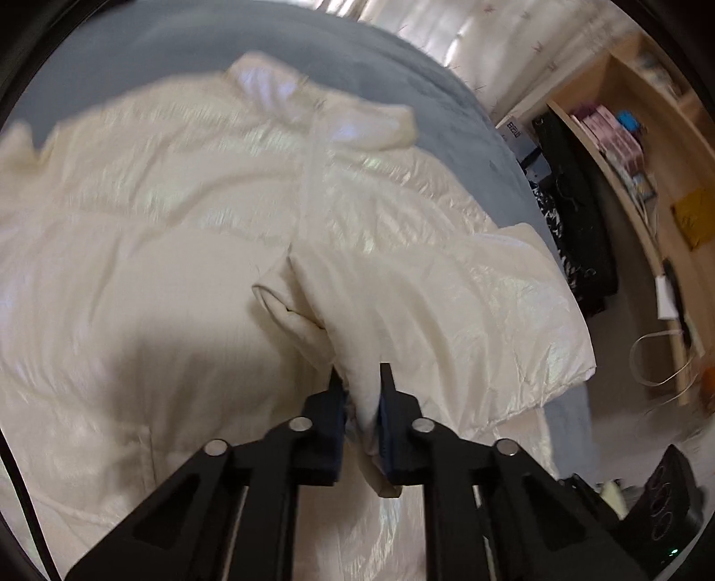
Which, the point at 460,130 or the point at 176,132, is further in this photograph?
the point at 460,130

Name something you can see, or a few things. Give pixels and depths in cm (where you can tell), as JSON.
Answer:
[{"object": "jacket", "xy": [147, 268], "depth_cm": 12.6}, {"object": "bed", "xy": [402, 58]}, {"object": "sleeve", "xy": [429, 313]}]

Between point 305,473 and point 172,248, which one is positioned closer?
point 305,473

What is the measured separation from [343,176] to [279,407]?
197mm

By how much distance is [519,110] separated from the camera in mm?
869

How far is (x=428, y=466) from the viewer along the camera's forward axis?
64mm

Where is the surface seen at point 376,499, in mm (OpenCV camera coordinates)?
(13, 119, 137)

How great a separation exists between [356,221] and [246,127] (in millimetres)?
132

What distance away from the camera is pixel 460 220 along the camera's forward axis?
0.301m

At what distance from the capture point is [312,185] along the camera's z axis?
0.212m

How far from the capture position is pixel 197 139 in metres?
0.165

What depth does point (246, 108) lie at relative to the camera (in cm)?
19.0

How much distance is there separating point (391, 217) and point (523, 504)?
0.777 feet

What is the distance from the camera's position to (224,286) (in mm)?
149

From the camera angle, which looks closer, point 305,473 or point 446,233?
point 305,473

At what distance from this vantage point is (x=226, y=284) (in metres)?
0.150

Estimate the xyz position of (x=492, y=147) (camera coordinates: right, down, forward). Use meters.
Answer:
(0.344, -0.391, 0.550)

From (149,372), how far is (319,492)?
0.363 feet
